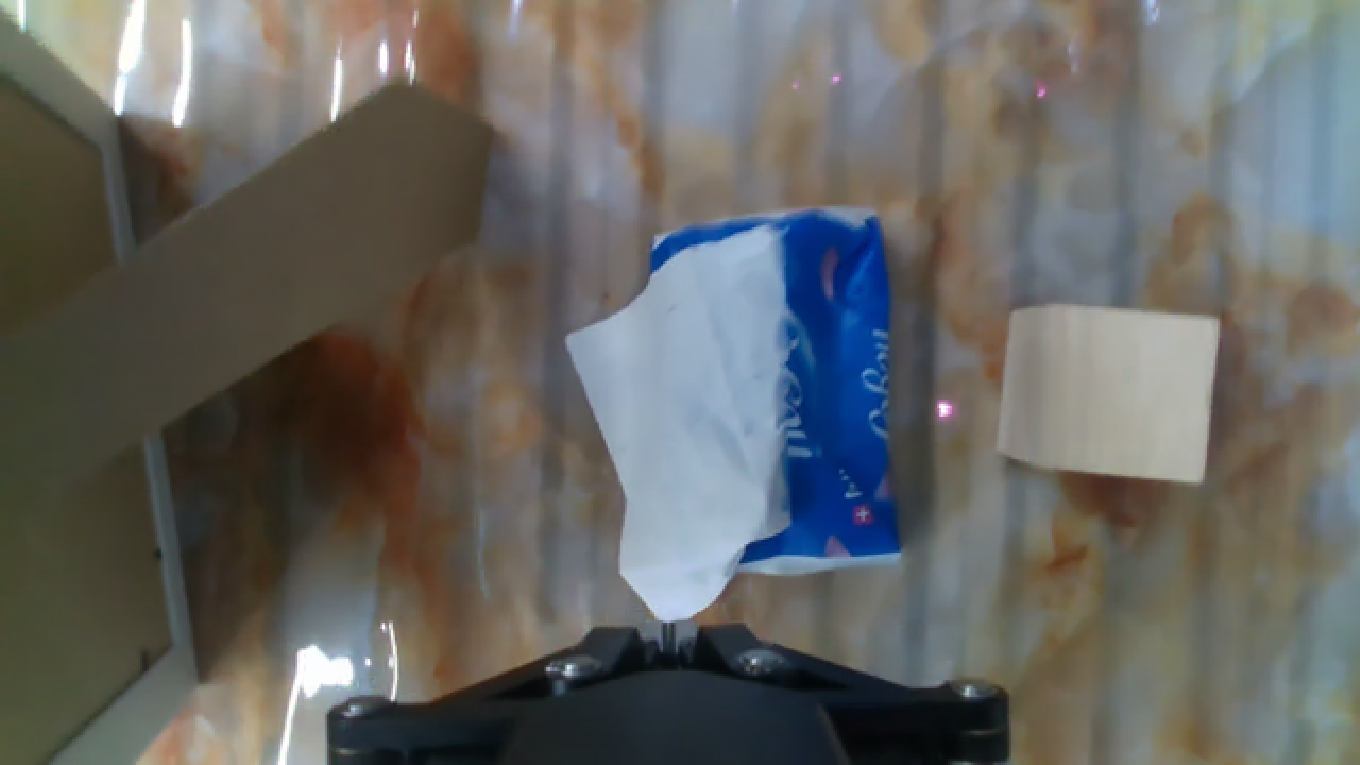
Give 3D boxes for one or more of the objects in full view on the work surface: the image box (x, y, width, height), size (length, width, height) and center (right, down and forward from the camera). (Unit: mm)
1. wooden block: [997, 306, 223, 176]; [63, 60, 59]; [163, 4, 379] mm
2. blue tissue pack: [650, 208, 251, 366]; [139, 89, 56]; [47, 4, 386] mm

